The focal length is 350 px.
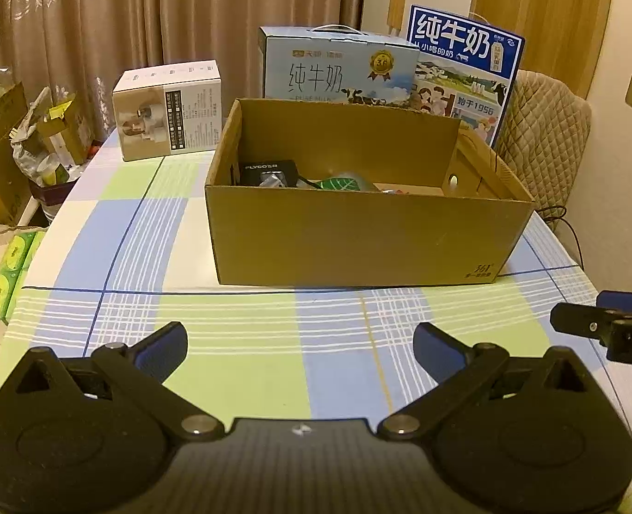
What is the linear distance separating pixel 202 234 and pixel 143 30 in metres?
1.233

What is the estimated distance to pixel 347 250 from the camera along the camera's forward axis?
334 millimetres

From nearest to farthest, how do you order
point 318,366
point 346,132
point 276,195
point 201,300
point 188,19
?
1. point 276,195
2. point 318,366
3. point 201,300
4. point 346,132
5. point 188,19

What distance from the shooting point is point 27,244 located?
0.586 metres

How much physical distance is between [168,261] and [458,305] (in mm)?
339

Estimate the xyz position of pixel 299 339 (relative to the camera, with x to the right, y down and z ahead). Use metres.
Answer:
(-0.015, 0.079, 0.327)

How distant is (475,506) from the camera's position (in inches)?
1.54

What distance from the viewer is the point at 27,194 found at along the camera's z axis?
34.73 inches

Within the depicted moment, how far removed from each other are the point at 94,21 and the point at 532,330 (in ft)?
5.624

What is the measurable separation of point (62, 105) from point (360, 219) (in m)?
1.071

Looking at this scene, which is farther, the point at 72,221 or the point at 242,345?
the point at 72,221

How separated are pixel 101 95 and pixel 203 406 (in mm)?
1537

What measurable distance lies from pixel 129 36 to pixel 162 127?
1.085 meters

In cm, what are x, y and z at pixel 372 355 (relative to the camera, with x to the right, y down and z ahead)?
(5.5, 9.4, 32.1)

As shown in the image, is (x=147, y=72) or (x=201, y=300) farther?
(x=147, y=72)

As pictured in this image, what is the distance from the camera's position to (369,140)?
47.3 centimetres

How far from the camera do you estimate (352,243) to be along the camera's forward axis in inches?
12.87

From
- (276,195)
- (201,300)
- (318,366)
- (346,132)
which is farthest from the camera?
(346,132)

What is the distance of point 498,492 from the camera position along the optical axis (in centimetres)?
4.0

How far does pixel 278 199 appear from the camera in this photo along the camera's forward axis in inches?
11.18

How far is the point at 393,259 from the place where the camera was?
1.141 feet

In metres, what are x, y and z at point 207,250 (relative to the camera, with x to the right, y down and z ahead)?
(-0.128, -0.007, 0.396)

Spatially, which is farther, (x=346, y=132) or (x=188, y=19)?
(x=188, y=19)
